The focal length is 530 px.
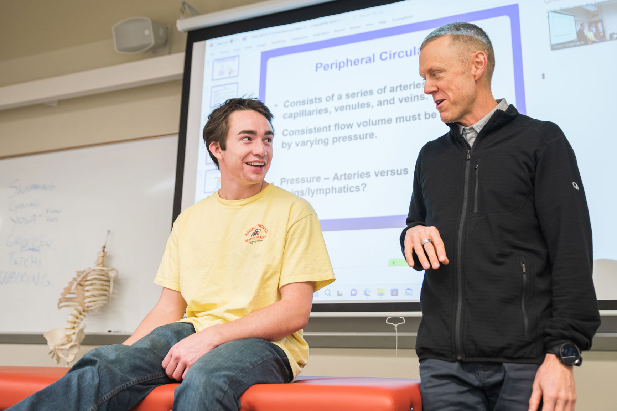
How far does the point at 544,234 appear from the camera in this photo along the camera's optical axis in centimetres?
116

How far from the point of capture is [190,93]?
114 inches

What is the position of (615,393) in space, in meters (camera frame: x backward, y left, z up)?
(-1.98, -1.15, -0.70)

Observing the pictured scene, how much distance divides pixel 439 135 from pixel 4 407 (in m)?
1.83

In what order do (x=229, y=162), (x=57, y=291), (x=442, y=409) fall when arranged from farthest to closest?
(x=57, y=291), (x=229, y=162), (x=442, y=409)

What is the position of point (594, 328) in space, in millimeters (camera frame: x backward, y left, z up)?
(-1040, -562, -242)

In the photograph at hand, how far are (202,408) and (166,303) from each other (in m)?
0.62

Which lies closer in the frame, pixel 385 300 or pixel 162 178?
pixel 385 300

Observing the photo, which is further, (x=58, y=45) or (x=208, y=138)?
(x=58, y=45)

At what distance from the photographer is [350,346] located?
2.40 meters

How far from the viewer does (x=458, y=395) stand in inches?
44.6

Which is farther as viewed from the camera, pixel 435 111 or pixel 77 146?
pixel 77 146

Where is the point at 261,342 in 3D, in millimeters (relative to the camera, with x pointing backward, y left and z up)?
(-1321, 117, -342)

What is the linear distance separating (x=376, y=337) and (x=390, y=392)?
129 cm

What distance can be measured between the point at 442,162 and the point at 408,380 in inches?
21.6

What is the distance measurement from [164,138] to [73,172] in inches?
26.5

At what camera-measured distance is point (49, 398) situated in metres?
1.17

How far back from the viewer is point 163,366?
1346 millimetres

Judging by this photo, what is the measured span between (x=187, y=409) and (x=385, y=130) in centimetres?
164

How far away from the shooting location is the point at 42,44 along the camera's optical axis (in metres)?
3.68

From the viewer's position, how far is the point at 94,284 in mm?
2848

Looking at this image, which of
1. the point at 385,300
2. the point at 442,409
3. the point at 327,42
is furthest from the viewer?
the point at 327,42

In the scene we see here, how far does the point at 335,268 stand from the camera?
2.38 m
